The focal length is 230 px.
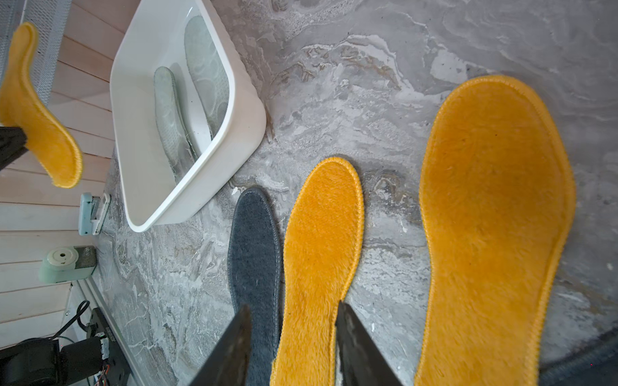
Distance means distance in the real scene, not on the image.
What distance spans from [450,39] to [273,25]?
8.45 inches

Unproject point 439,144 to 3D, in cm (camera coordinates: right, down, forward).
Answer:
(10.0, -3.5, 18.0)

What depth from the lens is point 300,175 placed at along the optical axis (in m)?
0.250

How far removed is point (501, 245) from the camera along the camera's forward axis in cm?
15.5

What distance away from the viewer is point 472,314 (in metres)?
0.158

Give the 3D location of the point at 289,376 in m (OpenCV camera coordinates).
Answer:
(-0.019, 0.162, 0.217)

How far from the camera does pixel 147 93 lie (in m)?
0.427

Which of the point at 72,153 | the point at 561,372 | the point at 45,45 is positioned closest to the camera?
the point at 561,372

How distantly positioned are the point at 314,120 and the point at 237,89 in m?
0.084

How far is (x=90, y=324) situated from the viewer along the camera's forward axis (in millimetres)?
475

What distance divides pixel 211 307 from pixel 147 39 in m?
0.451

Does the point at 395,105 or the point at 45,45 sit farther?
the point at 45,45

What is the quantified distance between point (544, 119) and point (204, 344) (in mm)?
402

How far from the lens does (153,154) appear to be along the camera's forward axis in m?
0.374

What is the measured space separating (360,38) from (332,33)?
0.036m

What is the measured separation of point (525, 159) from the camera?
0.154 m

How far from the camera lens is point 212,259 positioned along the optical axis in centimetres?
31.0

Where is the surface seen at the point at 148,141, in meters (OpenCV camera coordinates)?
(-0.282, -0.085, 0.380)

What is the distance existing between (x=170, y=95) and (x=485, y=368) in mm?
509

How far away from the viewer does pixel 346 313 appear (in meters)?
0.088

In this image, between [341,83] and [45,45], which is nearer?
[341,83]

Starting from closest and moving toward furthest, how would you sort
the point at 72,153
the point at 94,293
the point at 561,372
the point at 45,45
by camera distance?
the point at 561,372 < the point at 72,153 < the point at 45,45 < the point at 94,293
